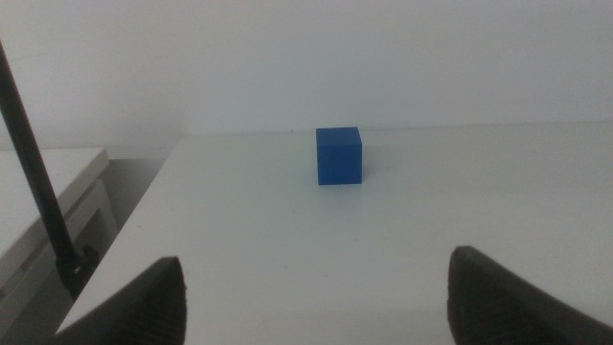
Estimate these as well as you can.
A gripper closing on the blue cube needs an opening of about 2 inches.
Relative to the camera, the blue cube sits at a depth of 19 inches.
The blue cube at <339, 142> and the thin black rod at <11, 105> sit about 13 inches from each other.
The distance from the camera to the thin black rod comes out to 16 inches.
